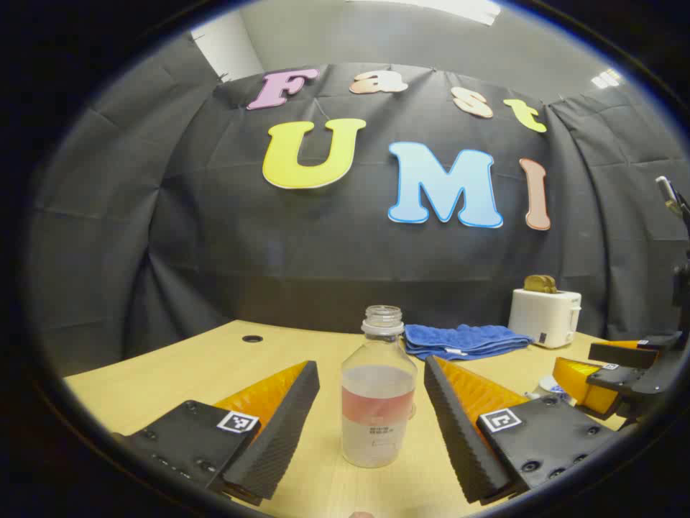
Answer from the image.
Question: Pixel (268, 197) further away than the wooden table near (192, 370)? Reply YES or NO.
Answer: YES

Question: How far into the scene is pixel (371, 224), counting from the camera in centimeters? Reply in plain English.
Answer: Looks like 65.7 cm.

Question: In this image, is pixel (458, 266) over 100 cm away from the camera? Reply YES or NO.
Answer: NO

Question: Which lies at the greater depth: pixel (520, 266) or pixel (205, 151)? Reply in plain English.
Answer: Pixel (205, 151) lies farther out.

Question: How far away from the viewer does pixel (301, 157) sit in centimeters? Reply in plain English.
Answer: Around 68.7 cm.

